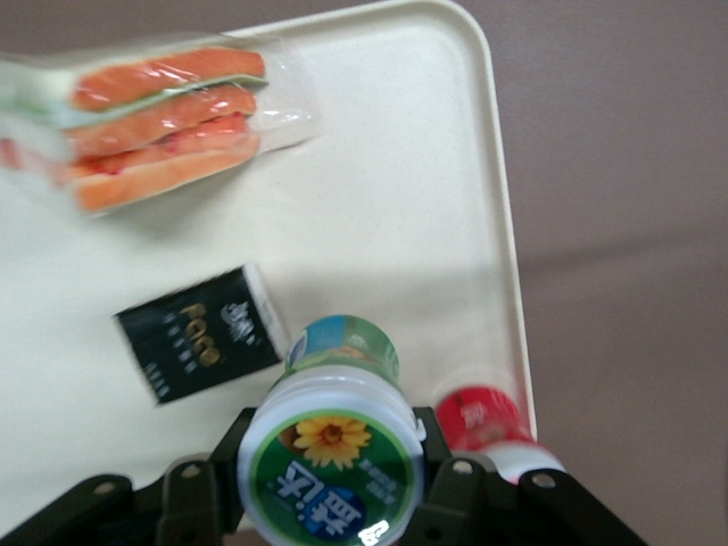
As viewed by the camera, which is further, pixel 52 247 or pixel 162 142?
pixel 52 247

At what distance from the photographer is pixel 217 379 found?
0.767 ft

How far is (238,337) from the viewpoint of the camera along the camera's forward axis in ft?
0.75

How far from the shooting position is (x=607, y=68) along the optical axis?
0.22 meters

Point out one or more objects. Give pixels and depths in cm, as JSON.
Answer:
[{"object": "black packet", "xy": [199, 337], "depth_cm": 22.8}, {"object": "tray", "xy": [397, 170], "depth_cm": 23.0}, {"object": "green gum", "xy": [330, 455], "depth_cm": 12.1}, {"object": "red-lidded bottle", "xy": [485, 421], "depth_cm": 21.9}]

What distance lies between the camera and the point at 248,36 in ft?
0.71

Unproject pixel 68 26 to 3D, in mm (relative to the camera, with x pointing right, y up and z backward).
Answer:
(-153, 126, -221)

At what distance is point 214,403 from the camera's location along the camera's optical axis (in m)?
0.25

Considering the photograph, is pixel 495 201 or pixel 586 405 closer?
pixel 495 201

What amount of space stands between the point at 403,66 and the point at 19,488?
333 mm

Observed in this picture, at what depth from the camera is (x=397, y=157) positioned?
0.23 metres

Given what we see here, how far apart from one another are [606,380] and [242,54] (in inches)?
10.23

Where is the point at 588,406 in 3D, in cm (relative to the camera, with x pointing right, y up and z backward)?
(12.9, -7.8, -25.5)

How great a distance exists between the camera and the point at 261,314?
22.6 centimetres

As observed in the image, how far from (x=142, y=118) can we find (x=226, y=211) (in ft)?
0.28

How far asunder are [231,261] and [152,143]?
0.297ft

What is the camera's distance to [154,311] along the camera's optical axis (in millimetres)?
225

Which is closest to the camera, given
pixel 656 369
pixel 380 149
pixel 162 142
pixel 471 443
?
pixel 162 142
